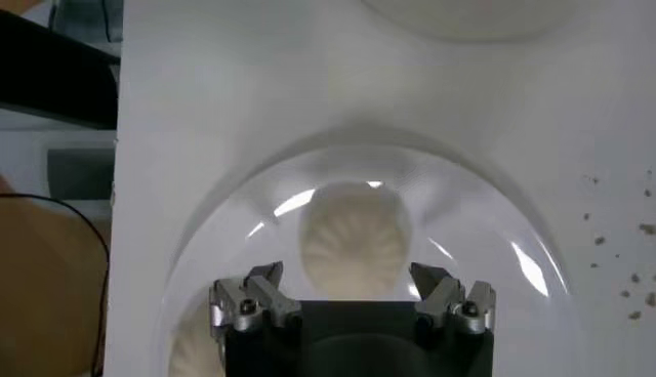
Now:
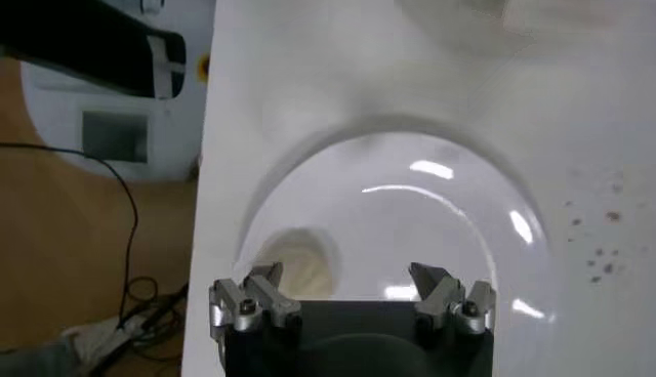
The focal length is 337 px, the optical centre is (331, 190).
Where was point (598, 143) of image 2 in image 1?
[615, 138]
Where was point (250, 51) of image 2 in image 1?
[169, 61]
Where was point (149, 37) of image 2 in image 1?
[111, 66]
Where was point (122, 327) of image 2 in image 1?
out of view
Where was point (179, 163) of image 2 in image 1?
hidden
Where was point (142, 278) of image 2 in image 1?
hidden
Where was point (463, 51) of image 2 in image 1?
[432, 38]
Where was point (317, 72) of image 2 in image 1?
[252, 79]
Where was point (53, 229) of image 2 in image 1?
[31, 276]
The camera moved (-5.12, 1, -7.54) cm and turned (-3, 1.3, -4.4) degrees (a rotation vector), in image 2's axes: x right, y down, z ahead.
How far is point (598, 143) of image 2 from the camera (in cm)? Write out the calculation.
Match in image 1: (615, 138)
Lens distortion: small
With the camera's turn undone = (615, 138) rotated by (3, -1.3, 4.4) degrees = (608, 142)
Shift in x = 608 - 598 = 10 px
Pixels from centre = 608 - 331 = 277 px
Depth = (focal length × move right - pixels from centre × move ahead) / shift = (337 × (-5.12) - 277 × (-7.54)) / 10 = (-1725.44 - (-2088.58)) / 10 = 363.14 / 10 = 36.3 cm
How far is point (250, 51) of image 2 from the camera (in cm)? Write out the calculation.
Match in image 1: (169, 61)
Lens distortion: small
With the camera's turn undone = (169, 61) rotated by (3, -1.3, 4.4) degrees = (167, 26)
Shift in x = 167 - 250 = -83 px
Pixels from centre = 167 - 331 = -164 px
Depth = (focal length × move right - pixels from centre × move ahead) / shift = (337 × (-5.12) - (-164) × (-7.54)) / (-83) = (-1725.44 - 1236.56) / (-83) = -2962 / (-83) = 35.7 cm
